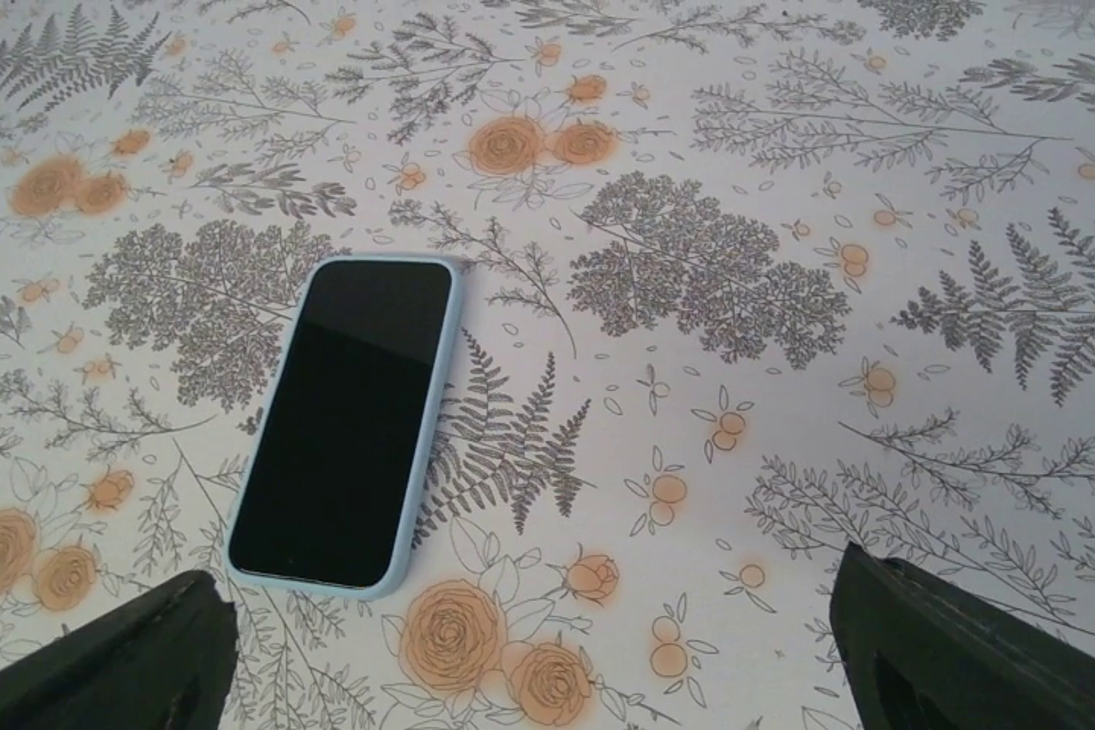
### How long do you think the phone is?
Roughly 14.8 cm.

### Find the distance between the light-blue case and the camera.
Roughly 24.5 cm.

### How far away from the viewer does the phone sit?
Roughly 26.1 cm.

